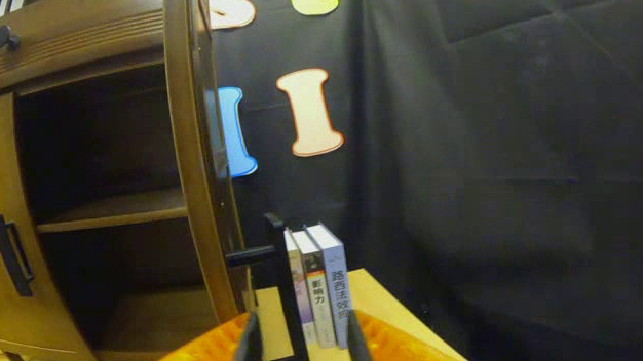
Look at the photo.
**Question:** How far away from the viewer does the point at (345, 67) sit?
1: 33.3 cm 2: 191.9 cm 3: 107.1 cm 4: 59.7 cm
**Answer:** 3

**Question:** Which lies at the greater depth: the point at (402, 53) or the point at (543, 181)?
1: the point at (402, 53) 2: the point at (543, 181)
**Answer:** 1

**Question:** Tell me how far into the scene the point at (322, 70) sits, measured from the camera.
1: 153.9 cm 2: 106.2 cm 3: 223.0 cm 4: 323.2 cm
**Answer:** 2

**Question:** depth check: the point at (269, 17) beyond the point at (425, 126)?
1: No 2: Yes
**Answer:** 2

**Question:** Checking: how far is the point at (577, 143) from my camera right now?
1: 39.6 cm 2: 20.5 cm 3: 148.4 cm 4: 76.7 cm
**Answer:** 1

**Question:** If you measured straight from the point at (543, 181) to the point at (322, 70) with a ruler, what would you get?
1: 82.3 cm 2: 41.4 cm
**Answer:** 1

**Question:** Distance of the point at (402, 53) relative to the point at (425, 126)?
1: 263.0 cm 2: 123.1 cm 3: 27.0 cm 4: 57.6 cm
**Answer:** 3

